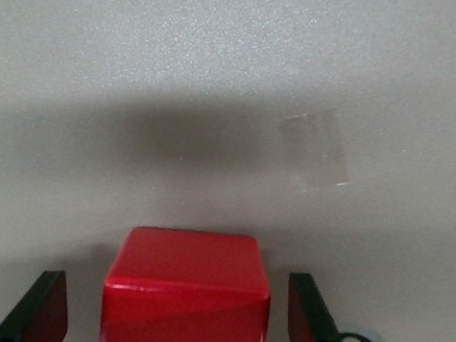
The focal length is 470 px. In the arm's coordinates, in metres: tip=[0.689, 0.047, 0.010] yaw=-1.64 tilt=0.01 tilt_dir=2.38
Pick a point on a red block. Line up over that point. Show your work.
Red block: at (186, 309)
Spot straight below the gripper: (177, 290)
Offset right in the image ≈ 0.004 m
Offset up in the image ≈ 0.008 m, after correcting for the viewing angle (in raw pixels, the point is below the landing spot)
Image right, in the arm's axes = (cos(yaw), sin(yaw)) = (cos(-1.64), sin(-1.64)) = (-0.069, -0.998)
Image up, in the arm's axes = (-sin(yaw), cos(yaw)) = (0.998, -0.069)
Move = offset right * image right + offset up * image up = 0.004 * (-0.069, -0.998) + 0.008 * (0.998, -0.069) = (0.008, -0.005) m
Goal = tip + move = (0.689, 0.047) + (0.008, -0.005) = (0.697, 0.042) m
Distance to move = sqrt(0.008^2 + (-0.005)^2) = 0.009 m
Lined up before the move (within 0.02 m)? 0.009 < 0.02, so yes
